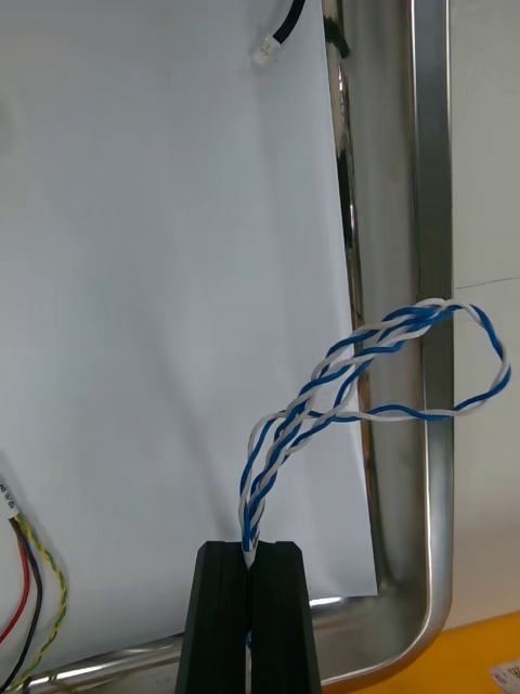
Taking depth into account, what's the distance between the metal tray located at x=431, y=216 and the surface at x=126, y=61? Roughly 102 mm in a straight line.
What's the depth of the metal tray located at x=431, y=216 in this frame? Roughly 124 mm from the viewpoint.
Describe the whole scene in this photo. A black two-fingered gripper holds a looped bundle of twisted blue and white wires over a shiny metal tray lined with white paper. Red, black and yellow-green wires lie at the lower left, and a black cable with a small white connector is at the top. Beyond the tray are a pale surface and an orange-yellow area in the bottom right corner.
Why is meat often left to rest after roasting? Resting helps the meat keep more of its juices when it is cut.
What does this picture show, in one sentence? It shows a black gripper holding twisted blue and white wires above a paper-lined metal tray with other cables in it.
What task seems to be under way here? The gripper seems to be picking up or sorting cables at a tray.
